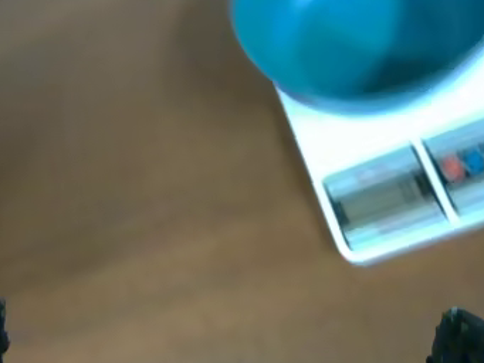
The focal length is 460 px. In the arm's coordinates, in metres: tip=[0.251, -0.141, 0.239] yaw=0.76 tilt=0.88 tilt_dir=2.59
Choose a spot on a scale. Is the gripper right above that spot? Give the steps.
Scale: pixel (440, 180)
Spot straight below the gripper: (335, 346)
Gap right in the image ≈ 0.080 m
Gap up in the image ≈ 0.105 m
Image right, in the arm's axes = (cos(yaw), sin(yaw)) = (cos(0.76), sin(0.76)) = (0.725, 0.689)
Image up, in the arm's axes = (-sin(yaw), cos(yaw)) = (-0.689, 0.725)
Move = gap right × image right + gap up × image up = 0.080 × (0.725, 0.689) + 0.105 × (-0.689, 0.725) = (-0.014, 0.131) m
Target = tip + move = (0.251, -0.141) + (-0.014, 0.131) = (0.237, -0.010) m
Length of the move = √((-0.014)² + 0.131²) = 0.132 m
Lined up (within 0.02 m)? 0.132 ≥ 0.02, so no
